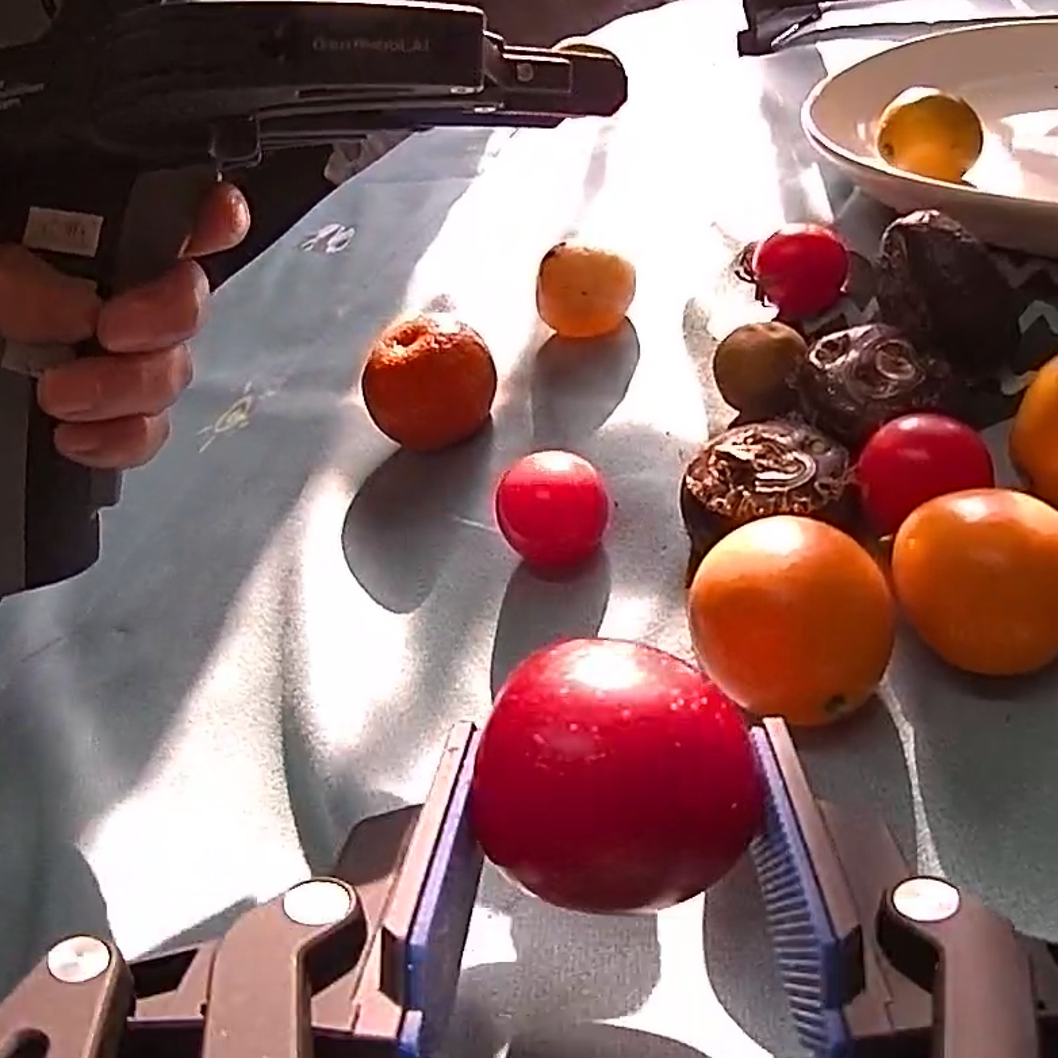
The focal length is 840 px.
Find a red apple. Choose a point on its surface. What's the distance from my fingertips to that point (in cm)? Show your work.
Where the fingertips would meet: at (631, 764), depth ≈ 12.9 cm
Red apple: at (617, 790), depth ≈ 10.0 cm
Ahead = object depth - fingertip depth = 10.0 - 12.9 = -2.9 cm
Right of the fingertips ≈ -0.2 cm
Down from the fingertips ≈ -0.5 cm
Distance = √(ahead² + right² + down²) = √((-2.9)² + (-0.2)² + (-0.5)²) = 2.9 cm
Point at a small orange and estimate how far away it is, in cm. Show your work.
Location: (789, 608)
Edges: (690, 589), (890, 647)
Apparent span = √((890 - 690)² + (647 - 589)²) = 208 px
True span ≈ 3.8 cm
Depth = focal length · true span / apparent span = 840 · 3.8 / 208 = 15.3 cm
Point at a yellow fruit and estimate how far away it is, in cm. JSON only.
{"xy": [924, 131], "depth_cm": 26.8}
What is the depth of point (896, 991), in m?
0.069
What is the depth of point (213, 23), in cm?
12.5
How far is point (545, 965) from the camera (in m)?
0.138
